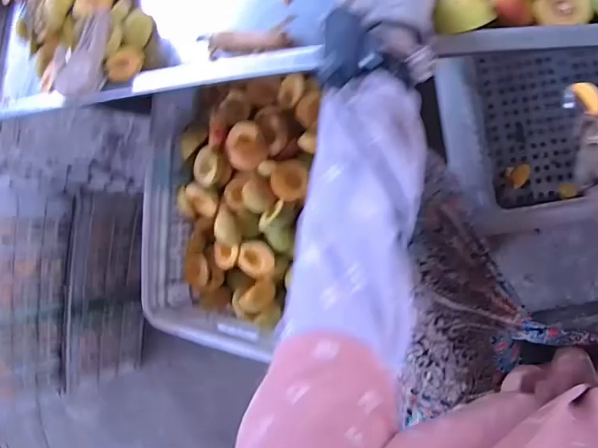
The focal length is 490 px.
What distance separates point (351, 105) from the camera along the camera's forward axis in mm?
347

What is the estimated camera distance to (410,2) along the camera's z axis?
382mm

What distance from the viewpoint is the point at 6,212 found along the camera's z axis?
76.5 centimetres

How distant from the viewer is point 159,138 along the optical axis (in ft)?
2.69

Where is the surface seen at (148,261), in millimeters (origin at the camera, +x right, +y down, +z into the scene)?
(-271, 72, 838)

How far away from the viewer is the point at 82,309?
3.256 ft

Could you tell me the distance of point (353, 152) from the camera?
341 mm

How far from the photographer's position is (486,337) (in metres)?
0.44

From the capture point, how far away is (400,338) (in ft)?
1.00

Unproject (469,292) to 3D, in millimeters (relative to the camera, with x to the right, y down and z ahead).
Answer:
(152, 65, 423)

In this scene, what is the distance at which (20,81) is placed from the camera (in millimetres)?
834

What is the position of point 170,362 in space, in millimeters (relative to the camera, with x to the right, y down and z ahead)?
(-329, 341, 1143)
